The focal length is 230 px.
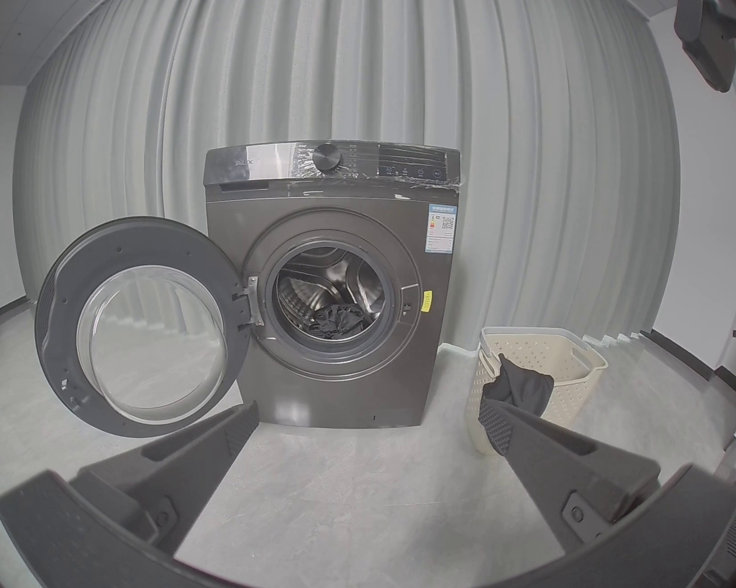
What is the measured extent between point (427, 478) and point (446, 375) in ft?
1.708

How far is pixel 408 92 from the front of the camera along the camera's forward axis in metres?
0.762

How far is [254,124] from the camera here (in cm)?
83.6

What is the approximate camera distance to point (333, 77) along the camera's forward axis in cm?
80.0

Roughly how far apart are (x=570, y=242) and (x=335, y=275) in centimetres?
124.4

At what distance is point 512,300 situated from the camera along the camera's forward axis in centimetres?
109.6

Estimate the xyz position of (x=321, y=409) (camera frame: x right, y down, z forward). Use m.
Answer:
(-0.145, 0.369, 0.691)

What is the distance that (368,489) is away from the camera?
1.781ft

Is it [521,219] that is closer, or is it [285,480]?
[285,480]

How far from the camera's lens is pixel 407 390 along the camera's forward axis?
0.678m

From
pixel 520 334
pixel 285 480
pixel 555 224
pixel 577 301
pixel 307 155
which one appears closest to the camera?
pixel 307 155

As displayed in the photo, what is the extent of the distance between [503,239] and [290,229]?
995mm

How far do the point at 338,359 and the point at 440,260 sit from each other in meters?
0.376

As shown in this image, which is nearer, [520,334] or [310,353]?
[310,353]

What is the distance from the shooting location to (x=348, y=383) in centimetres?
65.2

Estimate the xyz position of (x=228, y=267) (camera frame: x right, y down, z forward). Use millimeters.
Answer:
(-304, -56, 459)

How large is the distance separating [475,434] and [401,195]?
0.767 m

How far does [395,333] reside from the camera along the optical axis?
1.988 feet

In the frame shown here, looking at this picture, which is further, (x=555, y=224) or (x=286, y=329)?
(x=555, y=224)

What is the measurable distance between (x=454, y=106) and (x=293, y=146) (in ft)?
2.607

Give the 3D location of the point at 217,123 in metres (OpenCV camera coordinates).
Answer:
(-0.707, -0.799, 0.810)

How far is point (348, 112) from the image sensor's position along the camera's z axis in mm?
829

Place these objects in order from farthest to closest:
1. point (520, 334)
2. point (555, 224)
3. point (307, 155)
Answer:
1. point (555, 224)
2. point (520, 334)
3. point (307, 155)
